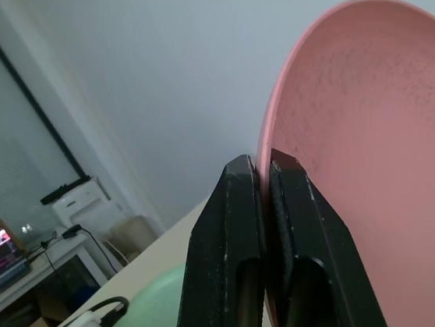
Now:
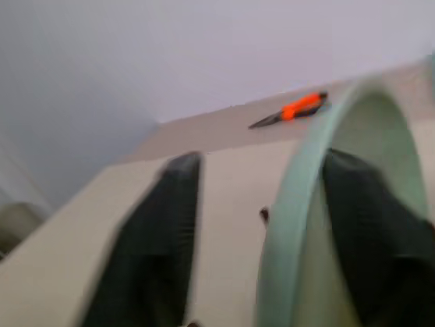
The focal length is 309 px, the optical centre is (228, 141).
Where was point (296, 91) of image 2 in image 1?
hidden
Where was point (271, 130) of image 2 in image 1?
hidden
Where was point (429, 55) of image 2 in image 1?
out of view
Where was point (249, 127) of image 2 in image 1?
hidden
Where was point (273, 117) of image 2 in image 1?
hidden
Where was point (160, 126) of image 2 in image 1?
hidden
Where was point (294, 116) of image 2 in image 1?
hidden
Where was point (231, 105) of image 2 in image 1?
hidden
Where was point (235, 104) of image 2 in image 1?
hidden
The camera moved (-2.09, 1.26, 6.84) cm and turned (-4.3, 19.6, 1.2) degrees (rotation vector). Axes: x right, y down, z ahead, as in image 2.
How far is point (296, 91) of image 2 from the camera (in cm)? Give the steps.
Match in image 1: hidden, so can't triangulate
Estimated depth ≈ 64.4 cm
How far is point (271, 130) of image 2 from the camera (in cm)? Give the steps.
Match in image 1: hidden, so can't triangulate
Estimated depth ≈ 54.5 cm
